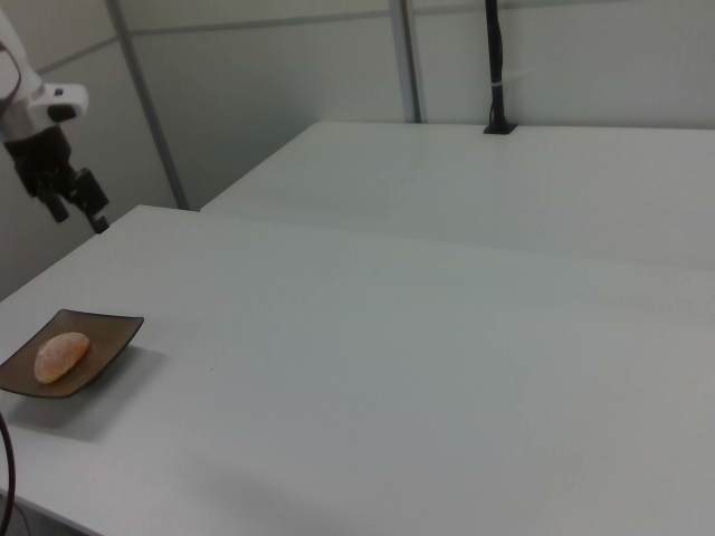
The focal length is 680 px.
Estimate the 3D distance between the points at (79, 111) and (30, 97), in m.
0.059
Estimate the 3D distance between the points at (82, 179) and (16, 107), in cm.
11.9
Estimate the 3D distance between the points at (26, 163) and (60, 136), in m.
0.057
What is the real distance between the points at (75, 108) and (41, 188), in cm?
14.8
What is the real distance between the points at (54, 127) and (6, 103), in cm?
11.9
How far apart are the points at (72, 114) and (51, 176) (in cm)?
10.8
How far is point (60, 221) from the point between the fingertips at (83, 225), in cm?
4.4
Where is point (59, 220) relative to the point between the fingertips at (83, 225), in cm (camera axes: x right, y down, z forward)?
-4.2, -0.8, 1.5
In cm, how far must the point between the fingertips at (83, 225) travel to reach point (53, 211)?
5.0
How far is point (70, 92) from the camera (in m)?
0.888
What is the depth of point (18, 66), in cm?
83.7
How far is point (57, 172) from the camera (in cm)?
92.4
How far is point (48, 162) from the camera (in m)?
0.907
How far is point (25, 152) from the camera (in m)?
0.889
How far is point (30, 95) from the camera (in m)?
0.855
